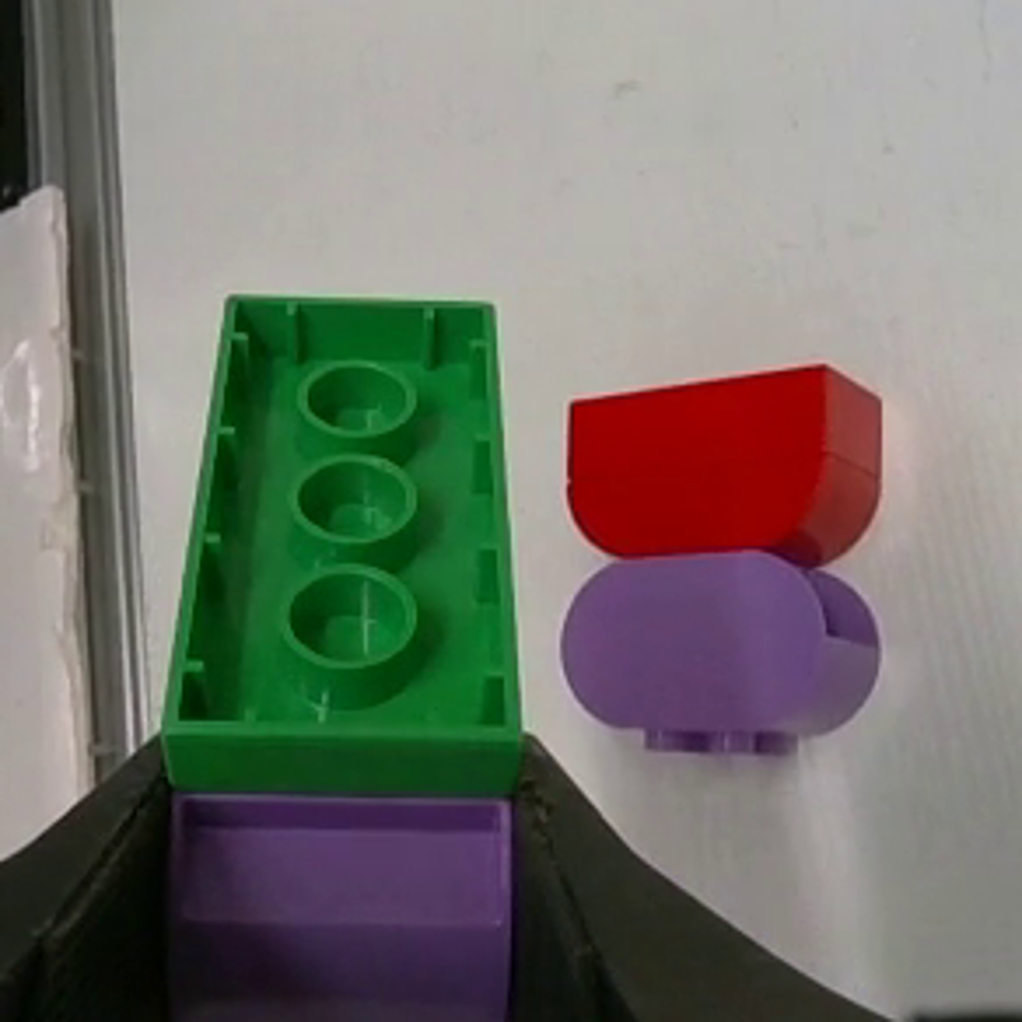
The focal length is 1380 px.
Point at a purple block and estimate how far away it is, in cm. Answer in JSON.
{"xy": [330, 925], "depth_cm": 12.2}
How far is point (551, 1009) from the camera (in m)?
0.10
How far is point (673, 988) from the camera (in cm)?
8.3
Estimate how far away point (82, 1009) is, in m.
0.09
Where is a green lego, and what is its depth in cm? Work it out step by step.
Pixel: (348, 593)
Endpoints: (191, 544), (509, 550)
Size in pixels = √((509 - 191)² + (550 - 544)²) = 318 px
Actual size ≈ 3.3 cm
Distance = focal length × actual size / size in pixels = 1380 × 3.3 / 318 = 14.3 cm
